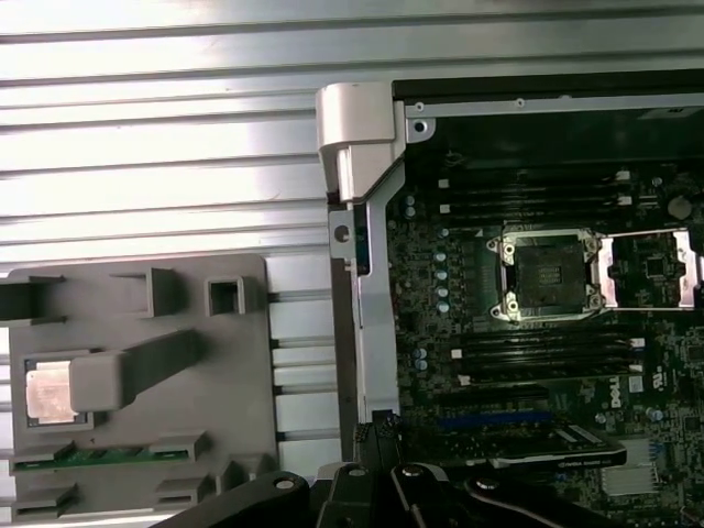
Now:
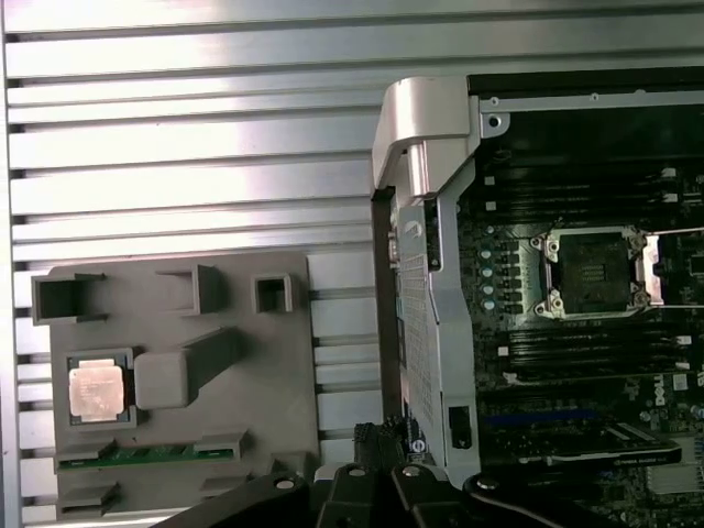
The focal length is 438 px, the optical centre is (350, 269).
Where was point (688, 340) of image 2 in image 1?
[641, 342]
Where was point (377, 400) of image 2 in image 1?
[334, 402]
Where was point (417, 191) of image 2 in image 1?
[345, 196]
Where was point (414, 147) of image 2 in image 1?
[342, 152]
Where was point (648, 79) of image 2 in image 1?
[573, 85]
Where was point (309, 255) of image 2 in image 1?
[268, 258]
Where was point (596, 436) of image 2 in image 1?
[545, 438]
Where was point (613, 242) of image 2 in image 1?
[568, 245]
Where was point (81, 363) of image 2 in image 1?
[39, 365]
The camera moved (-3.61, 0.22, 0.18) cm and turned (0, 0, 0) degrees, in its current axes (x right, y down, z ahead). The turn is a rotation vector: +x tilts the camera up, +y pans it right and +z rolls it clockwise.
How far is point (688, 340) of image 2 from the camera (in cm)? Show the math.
In image 1: (641, 342)
Lens distortion: small
Without the rotation = (641, 342) rotated by (0, 0, 0) degrees = (641, 342)
Shift in x = 641 - 688 = -47 px
Pixels from centre = 641 - 350 = 291 px
Depth = (focal length * move right - pixels from centre * move ahead) / shift = (438 * (-3.61) - 291 * 0.18) / (-47) = (-1581.18 - 52.38) / (-47) = -1633.56 / (-47) = 34.8 cm
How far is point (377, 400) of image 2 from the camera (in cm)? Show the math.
In image 1: (334, 402)
Lens distortion: small
Without the rotation = (334, 402) rotated by (0, 0, 0) degrees = (334, 402)
Shift in x = 334 - 377 = -43 px
Pixels from centre = 334 - 350 = -16 px
Depth = (focal length * move right - pixels from centre * move ahead) / shift = (438 * (-3.61) - (-16) * 0.18) / (-43) = (-1581.18 - (-2.88)) / (-43) = -1578.3 / (-43) = 36.7 cm
